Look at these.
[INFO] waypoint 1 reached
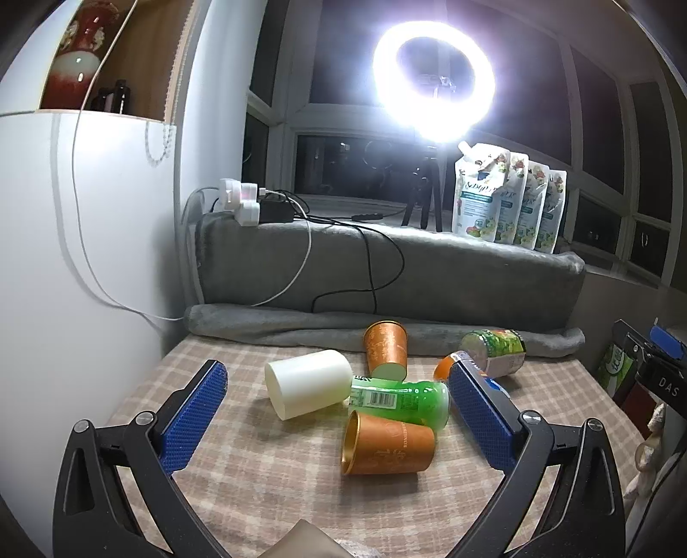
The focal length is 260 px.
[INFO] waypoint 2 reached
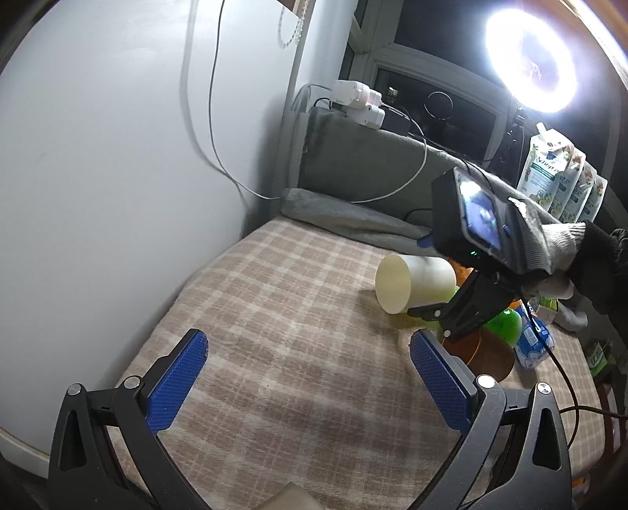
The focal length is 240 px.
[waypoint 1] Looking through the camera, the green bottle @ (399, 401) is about 0.267 metres away.
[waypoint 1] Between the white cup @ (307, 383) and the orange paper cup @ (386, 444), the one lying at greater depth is the white cup.
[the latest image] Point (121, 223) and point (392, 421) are 0.314 metres apart.
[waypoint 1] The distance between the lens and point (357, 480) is 0.216 metres.
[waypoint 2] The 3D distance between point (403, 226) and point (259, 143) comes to 0.291 metres.
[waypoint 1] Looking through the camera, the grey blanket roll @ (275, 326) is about 0.432 metres away.
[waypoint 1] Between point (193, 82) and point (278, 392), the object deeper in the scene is point (193, 82).
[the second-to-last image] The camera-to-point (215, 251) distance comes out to 0.442 metres.
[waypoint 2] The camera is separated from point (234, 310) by 0.246 metres.
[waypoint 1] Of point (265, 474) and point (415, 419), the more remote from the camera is point (415, 419).
